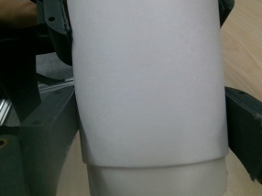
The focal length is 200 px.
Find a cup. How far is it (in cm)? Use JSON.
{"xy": [150, 68], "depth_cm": 6.7}
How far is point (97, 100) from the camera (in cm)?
7.2
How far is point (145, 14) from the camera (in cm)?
6.7
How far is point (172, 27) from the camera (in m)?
0.067
